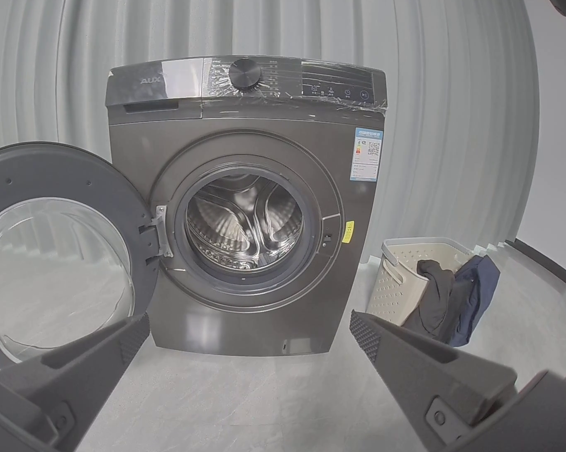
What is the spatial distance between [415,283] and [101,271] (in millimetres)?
785

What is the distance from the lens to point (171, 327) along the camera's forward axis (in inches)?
22.37

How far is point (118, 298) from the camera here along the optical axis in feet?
1.176

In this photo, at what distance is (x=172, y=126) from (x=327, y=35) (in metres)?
0.907

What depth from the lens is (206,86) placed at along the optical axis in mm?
329

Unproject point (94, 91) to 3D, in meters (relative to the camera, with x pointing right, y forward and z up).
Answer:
(-0.832, 0.621, 0.607)

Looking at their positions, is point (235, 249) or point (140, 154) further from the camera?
point (235, 249)

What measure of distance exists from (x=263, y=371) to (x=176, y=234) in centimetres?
52.1

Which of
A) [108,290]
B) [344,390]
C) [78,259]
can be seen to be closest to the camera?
[78,259]

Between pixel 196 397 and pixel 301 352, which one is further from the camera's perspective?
pixel 301 352

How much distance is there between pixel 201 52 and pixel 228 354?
115.4cm

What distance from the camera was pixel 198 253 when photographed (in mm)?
546

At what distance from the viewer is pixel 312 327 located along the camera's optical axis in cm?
62.4

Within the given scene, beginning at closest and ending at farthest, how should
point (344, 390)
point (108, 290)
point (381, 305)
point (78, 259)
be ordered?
1. point (78, 259)
2. point (108, 290)
3. point (344, 390)
4. point (381, 305)

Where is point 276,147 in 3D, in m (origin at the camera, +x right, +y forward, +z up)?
(-0.011, 0.409, 0.154)

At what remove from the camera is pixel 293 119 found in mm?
384

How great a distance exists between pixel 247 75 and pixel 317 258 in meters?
0.426

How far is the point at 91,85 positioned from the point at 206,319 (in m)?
1.110

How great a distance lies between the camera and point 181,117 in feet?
1.141

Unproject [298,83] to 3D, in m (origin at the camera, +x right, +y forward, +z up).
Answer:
(0.038, 0.354, 0.265)

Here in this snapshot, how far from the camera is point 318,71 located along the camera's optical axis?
1.162 ft

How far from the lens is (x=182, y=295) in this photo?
0.518m

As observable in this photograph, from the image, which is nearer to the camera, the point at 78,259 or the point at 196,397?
the point at 78,259
